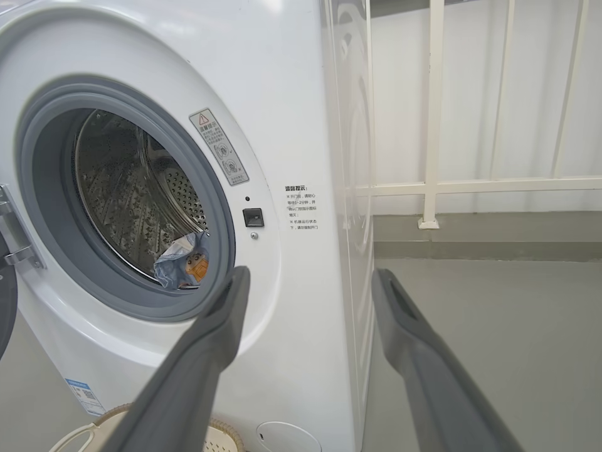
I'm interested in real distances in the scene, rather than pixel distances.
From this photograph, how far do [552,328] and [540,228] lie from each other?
0.431 m

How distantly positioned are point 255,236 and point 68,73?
0.269 metres

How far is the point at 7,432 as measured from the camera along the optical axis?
2.084 ft

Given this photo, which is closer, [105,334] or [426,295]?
[105,334]

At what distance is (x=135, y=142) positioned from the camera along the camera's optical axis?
0.656 m

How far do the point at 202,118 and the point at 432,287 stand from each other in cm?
84.9

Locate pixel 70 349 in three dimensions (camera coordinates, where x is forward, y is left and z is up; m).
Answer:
(0.538, 0.409, -0.219)

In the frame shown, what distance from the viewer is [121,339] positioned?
19.96 inches

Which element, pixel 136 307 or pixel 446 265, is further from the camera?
pixel 446 265

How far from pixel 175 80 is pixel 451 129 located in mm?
925

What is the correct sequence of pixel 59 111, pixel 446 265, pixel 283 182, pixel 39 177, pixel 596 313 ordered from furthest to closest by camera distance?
pixel 446 265 > pixel 596 313 > pixel 39 177 > pixel 59 111 > pixel 283 182

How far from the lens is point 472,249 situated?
1.028 meters

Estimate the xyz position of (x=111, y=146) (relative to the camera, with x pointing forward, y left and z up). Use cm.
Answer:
(58.0, 35.8, 15.1)

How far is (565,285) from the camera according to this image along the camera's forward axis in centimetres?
84.9

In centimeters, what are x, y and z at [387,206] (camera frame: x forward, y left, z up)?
(116.4, -32.8, 7.4)

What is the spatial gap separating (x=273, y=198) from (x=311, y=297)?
4.68 inches

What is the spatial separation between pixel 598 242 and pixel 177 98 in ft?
3.937

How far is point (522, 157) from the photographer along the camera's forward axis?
95.5 centimetres

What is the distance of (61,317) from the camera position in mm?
500

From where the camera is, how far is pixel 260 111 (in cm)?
27.2

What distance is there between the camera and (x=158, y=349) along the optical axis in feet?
1.611

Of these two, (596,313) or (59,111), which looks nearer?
(59,111)

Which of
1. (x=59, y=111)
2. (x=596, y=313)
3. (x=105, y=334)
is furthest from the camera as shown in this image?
(x=596, y=313)
